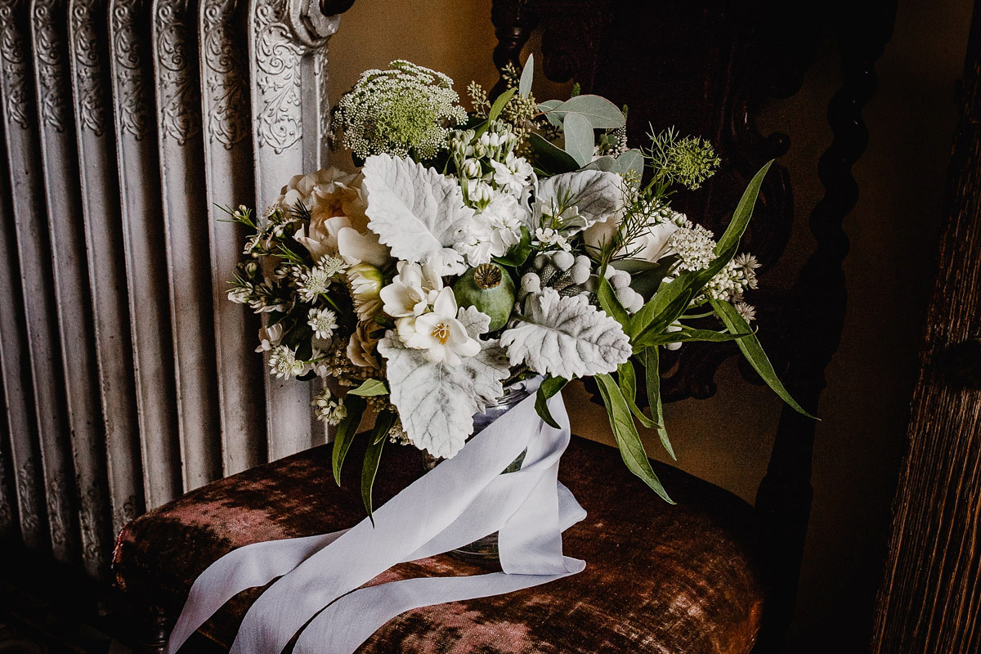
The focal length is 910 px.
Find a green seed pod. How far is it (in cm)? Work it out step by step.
Position in the image: (486, 293)
Edge pixels: (464, 273), (510, 315)
Size in pixels = sqrt((510 - 464)^2 + (315 - 273)^2) = 62 px
Real size: about 4.1 cm
Distance from the camera = focal length * real size / size in pixels = 910 * 4.1 / 62 = 60.2 cm
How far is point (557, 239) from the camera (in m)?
0.613
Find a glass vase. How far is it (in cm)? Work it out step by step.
Position in the image: (482, 423)
Edge pixels: (472, 562), (510, 385)
Size in pixels = sqrt((510 - 472)^2 + (562 - 385)^2) = 181 px
Real size: about 14.1 cm
Distance from the camera = focal length * real size / size in pixels = 910 * 14.1 / 181 = 70.9 cm
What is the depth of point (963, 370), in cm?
62.2
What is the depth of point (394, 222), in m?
0.583
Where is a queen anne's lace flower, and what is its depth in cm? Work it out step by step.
Position in the image: (398, 112)
Edge pixels: (333, 123), (459, 101)
Size in pixels = sqrt((459 - 333)^2 + (123 - 101)^2) = 128 px
Real size: about 8.7 cm
Distance from the camera = focal length * real size / size in pixels = 910 * 8.7 / 128 = 61.9 cm
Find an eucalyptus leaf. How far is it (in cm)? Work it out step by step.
Position in the image: (628, 436)
Edge pixels: (599, 374), (669, 503)
Size in pixels = sqrt((669 - 599)^2 + (503 - 374)^2) = 147 px
Real size: about 10.0 cm
Distance from the camera = focal length * real size / size in pixels = 910 * 10.0 / 147 = 61.9 cm
